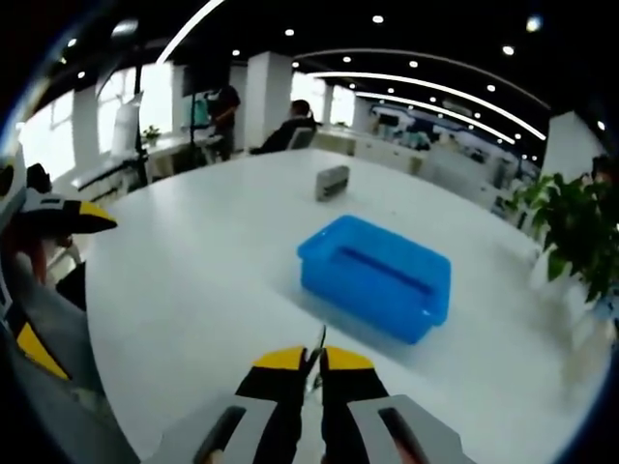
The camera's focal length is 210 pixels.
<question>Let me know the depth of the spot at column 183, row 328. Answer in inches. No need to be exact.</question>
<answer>7</answer>
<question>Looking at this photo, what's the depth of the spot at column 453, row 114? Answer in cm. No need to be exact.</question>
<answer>331</answer>
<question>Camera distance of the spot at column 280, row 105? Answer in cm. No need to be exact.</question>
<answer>324</answer>
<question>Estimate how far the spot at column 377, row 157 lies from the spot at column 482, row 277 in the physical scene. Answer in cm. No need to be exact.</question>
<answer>244</answer>
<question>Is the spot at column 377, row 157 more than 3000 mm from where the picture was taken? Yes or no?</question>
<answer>No</answer>
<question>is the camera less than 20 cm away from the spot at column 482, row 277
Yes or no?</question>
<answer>No</answer>
